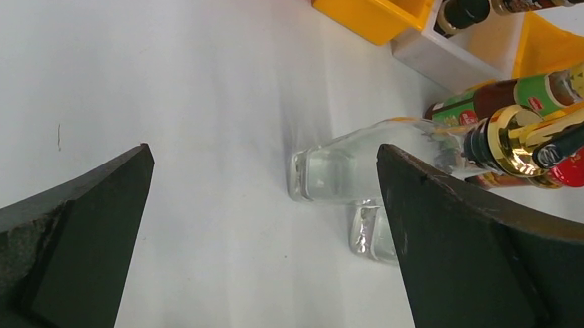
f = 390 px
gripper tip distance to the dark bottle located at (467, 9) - 36.0cm
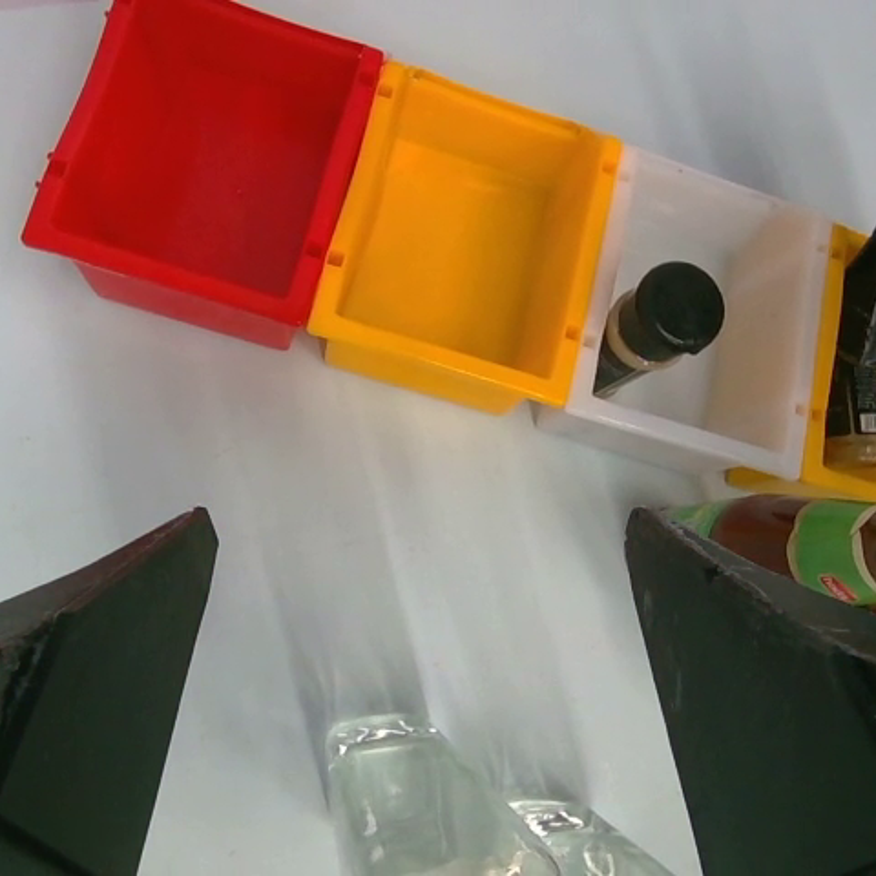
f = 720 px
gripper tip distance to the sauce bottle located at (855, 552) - 18.2cm
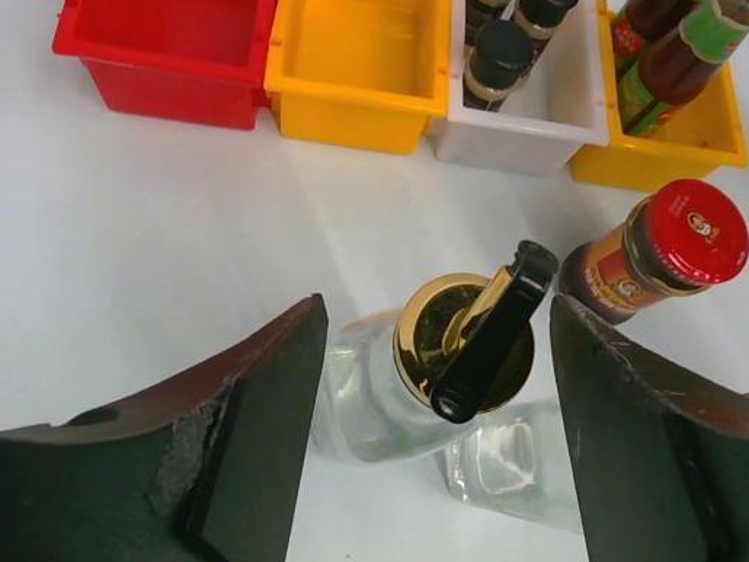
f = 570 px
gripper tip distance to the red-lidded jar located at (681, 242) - 22.0cm
